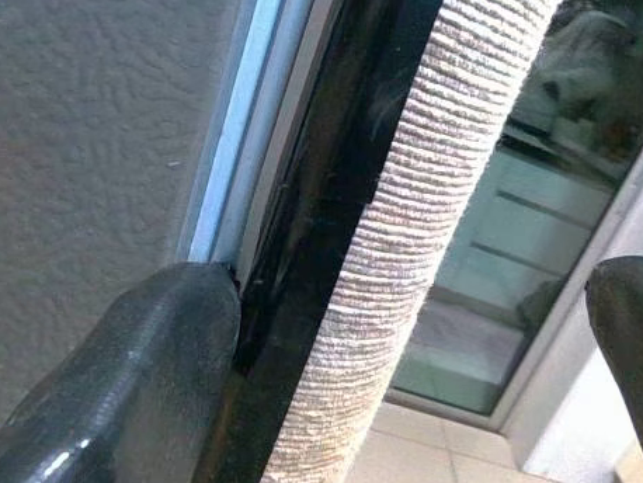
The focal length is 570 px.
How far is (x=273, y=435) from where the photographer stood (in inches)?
4.05

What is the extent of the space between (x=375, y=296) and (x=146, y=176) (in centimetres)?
4.4

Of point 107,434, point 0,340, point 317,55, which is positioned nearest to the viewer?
point 107,434

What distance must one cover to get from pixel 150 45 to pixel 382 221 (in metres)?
0.046

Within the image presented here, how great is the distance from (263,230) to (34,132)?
0.040 meters

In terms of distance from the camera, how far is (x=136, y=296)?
0.269 feet

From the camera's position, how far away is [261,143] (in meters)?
0.089

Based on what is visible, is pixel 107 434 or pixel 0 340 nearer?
pixel 107 434

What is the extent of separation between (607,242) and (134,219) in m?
1.203

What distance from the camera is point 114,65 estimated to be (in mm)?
92

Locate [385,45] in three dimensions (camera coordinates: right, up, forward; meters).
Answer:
(0.009, 0.027, 0.078)

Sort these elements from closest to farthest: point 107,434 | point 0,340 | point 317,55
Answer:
point 107,434, point 317,55, point 0,340

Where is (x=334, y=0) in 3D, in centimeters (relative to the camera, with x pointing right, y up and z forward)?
(0.2, 3.3, 7.8)

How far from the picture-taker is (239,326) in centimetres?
9.6

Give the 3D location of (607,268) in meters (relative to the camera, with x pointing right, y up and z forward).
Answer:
(0.049, -0.005, 0.093)

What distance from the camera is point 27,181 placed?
101 mm

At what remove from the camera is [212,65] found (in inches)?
3.65

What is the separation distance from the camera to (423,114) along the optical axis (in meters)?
0.083

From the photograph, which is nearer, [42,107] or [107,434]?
[107,434]

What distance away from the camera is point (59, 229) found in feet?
0.342

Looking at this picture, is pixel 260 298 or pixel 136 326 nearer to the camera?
pixel 136 326

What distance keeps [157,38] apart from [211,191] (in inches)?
0.99
